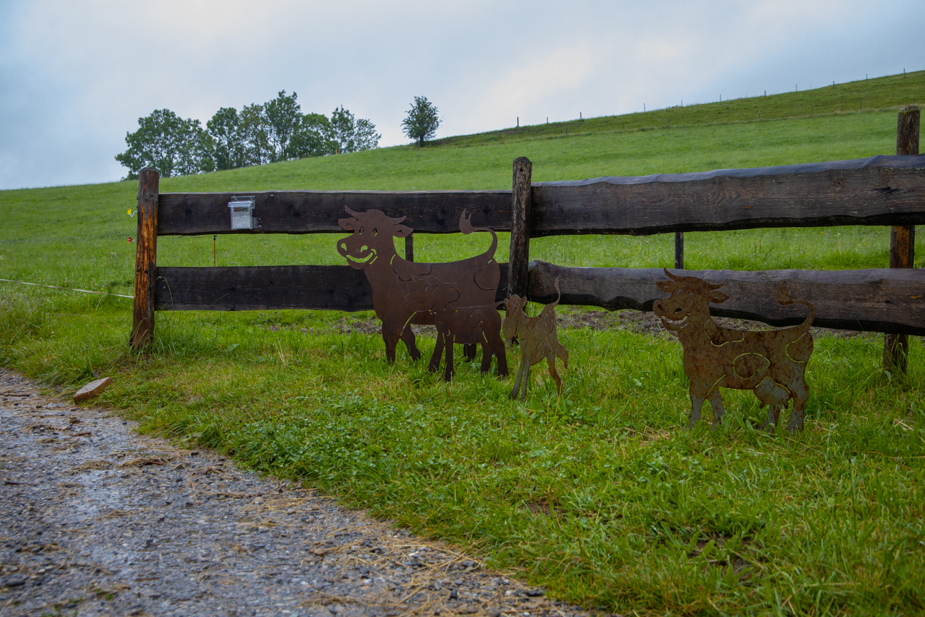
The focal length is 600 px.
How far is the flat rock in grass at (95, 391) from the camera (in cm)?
493.8
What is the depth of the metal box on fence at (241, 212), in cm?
596.9
